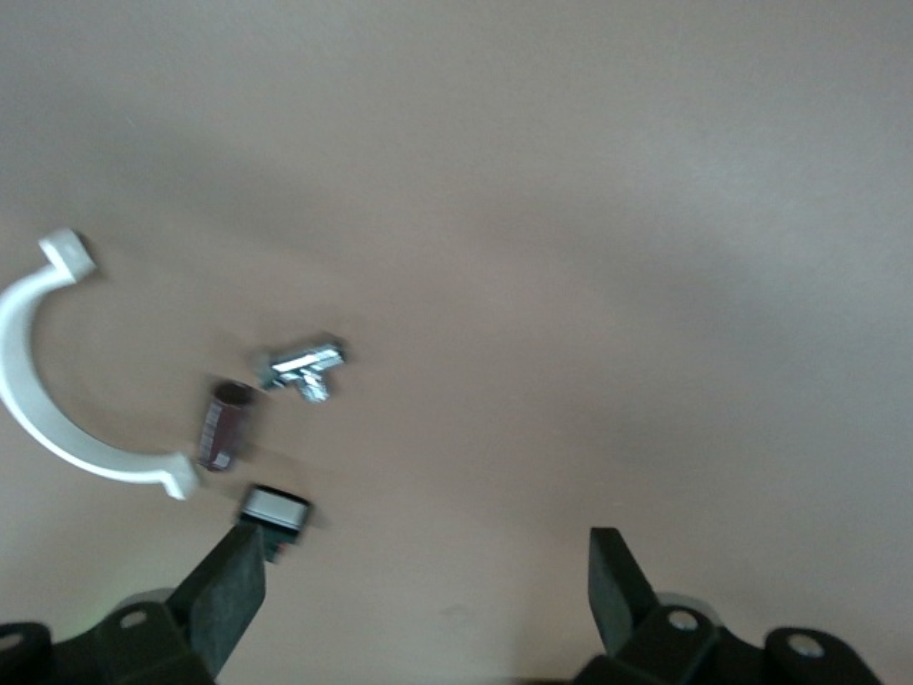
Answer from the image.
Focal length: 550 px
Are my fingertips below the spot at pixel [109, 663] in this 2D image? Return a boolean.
false
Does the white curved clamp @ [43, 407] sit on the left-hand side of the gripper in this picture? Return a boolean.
true
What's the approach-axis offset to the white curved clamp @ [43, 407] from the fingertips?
about 233 millimeters
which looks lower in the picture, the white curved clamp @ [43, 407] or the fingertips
the fingertips
